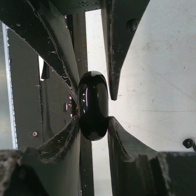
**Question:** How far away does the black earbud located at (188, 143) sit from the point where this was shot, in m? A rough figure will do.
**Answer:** 0.30 meters

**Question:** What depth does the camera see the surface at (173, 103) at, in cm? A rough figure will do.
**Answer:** 31 centimeters

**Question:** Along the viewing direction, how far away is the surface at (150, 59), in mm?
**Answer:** 306 millimeters

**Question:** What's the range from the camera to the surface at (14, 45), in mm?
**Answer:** 332 millimeters

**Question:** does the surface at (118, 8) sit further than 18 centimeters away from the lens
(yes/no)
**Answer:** No

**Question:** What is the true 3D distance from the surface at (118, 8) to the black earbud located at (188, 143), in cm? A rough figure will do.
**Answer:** 29 centimeters

